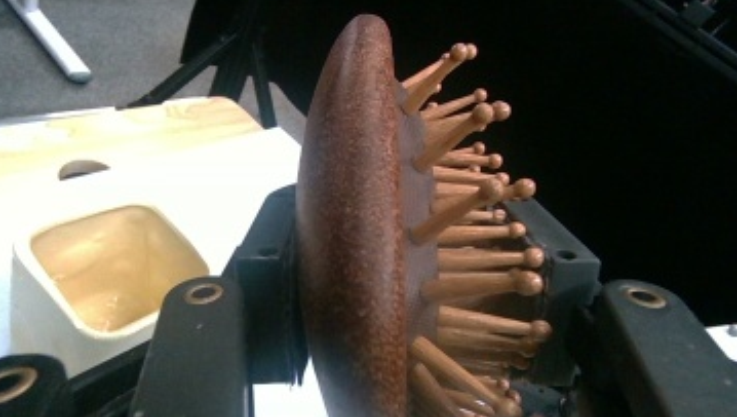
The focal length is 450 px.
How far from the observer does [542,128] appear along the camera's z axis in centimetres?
108.3

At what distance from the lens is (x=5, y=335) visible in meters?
0.277

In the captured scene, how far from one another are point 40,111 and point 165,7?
3.096ft

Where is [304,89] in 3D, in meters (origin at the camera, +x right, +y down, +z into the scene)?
(-0.209, -0.391, 1.454)

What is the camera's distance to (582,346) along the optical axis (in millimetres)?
79

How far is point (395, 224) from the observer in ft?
0.231

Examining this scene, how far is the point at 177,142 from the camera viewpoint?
50.1 centimetres

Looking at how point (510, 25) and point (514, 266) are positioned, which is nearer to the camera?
point (514, 266)

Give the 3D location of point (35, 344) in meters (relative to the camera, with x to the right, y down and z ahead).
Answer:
(-0.182, 0.074, 0.236)

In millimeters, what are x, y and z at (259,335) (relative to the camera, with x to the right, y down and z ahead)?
(-19, 23, 79)

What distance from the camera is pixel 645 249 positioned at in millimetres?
1039

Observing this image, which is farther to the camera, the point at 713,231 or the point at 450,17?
the point at 450,17

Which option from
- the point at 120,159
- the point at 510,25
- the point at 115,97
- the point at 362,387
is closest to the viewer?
the point at 362,387

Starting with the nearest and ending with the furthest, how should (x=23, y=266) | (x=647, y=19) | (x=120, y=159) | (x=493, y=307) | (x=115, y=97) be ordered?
(x=493, y=307) → (x=23, y=266) → (x=120, y=159) → (x=647, y=19) → (x=115, y=97)

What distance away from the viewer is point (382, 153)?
73mm

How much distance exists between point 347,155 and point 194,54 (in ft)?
4.997

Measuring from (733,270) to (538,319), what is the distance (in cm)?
114.6

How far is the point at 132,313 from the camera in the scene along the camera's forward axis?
31.0 centimetres

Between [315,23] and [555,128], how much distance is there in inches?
30.60

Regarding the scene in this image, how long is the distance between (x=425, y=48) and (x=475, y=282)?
1.193 metres

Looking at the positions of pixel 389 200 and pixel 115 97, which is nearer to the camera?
pixel 389 200

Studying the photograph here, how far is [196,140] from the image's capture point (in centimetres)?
51.8

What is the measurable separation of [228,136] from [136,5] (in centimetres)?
167.8
